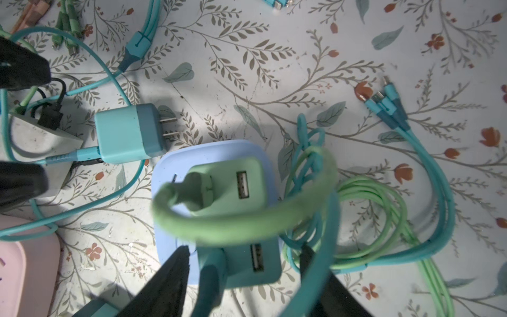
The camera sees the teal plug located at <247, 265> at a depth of 8 centimetres.
